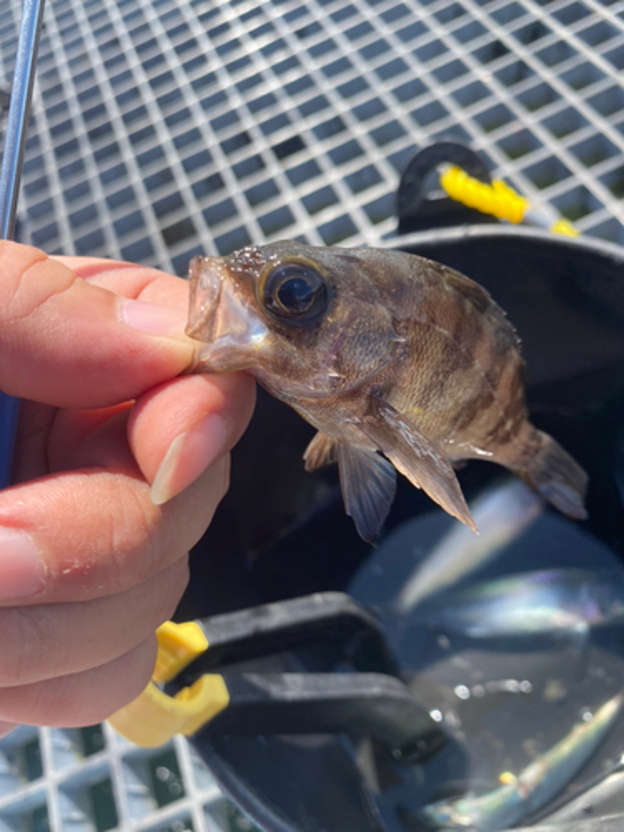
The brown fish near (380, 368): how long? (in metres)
Roughly 0.094 metres.
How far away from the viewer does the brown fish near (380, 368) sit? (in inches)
About 6.6 inches from the camera.
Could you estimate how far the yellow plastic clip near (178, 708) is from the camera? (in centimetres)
18.3 centimetres, roughly.
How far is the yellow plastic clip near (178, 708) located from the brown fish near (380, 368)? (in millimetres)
About 90 millimetres, straight-line.
